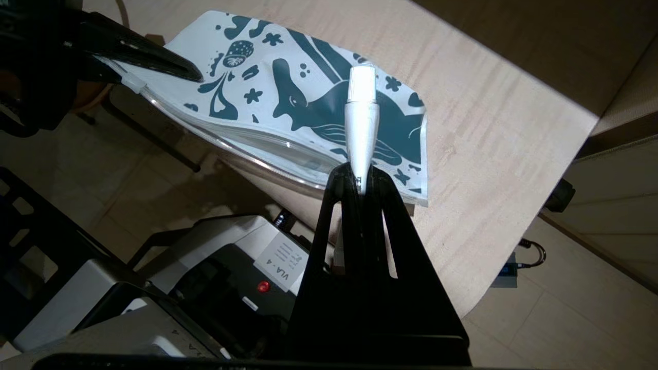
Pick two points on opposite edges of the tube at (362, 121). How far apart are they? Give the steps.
Actual size ≈ 4.5 cm
Endpoints: (362, 65), (362, 193)
Apparent size = 193 − 65 = 128 px
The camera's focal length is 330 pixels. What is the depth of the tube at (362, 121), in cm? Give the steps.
Distance = focal length × actual size / apparent size = 330 × 4.5 / 128 = 11.6 cm
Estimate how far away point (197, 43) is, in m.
0.246
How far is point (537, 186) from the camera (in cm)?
26.7
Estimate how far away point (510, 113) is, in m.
0.277
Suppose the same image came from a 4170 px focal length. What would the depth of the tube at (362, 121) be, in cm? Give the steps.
Distance = focal length × actual size / apparent size = 4170 × 4.5 / 128 = 146.6 cm
